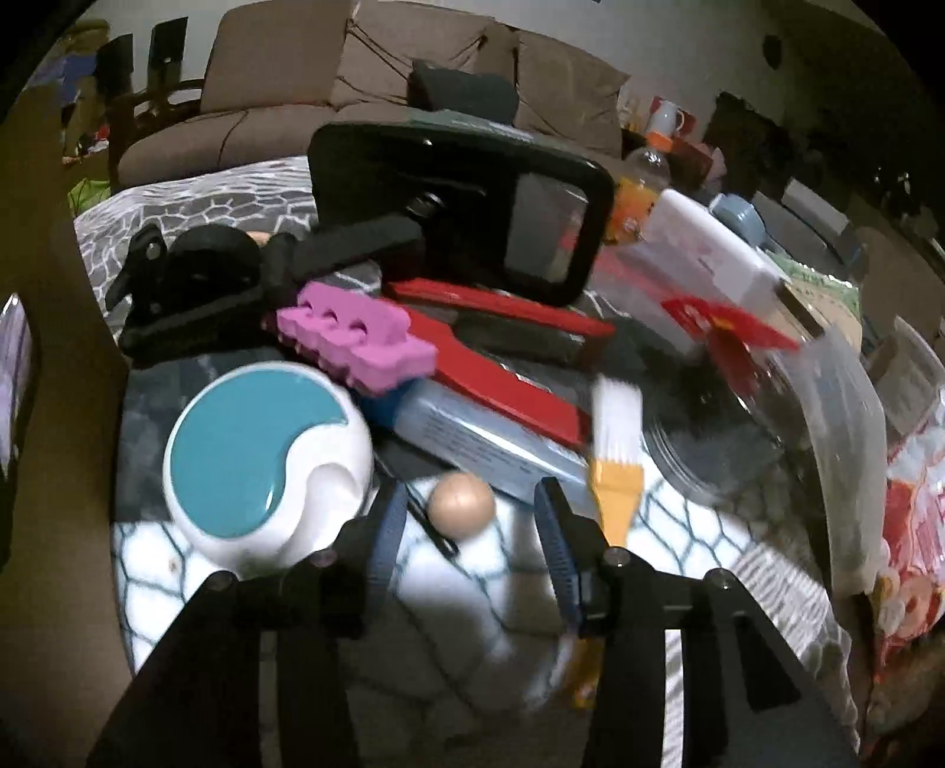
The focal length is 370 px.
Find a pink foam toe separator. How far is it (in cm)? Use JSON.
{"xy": [354, 337], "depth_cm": 11.9}
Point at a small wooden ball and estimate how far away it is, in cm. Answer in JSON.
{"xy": [460, 504], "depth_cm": 11.8}
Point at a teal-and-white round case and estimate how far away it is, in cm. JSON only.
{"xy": [266, 455], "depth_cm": 10.4}
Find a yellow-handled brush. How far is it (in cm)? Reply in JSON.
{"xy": [614, 455], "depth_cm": 12.7}
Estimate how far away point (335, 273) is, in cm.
15.1
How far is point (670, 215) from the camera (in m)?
0.33
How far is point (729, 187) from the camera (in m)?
1.61
